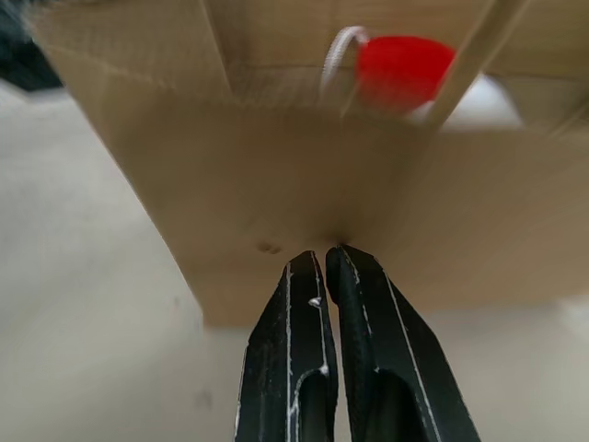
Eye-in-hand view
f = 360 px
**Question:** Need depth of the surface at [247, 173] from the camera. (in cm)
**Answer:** 7.6 centimeters

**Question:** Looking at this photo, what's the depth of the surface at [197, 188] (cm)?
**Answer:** 8.0 centimeters

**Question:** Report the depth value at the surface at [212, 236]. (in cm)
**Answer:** 9.5 centimeters

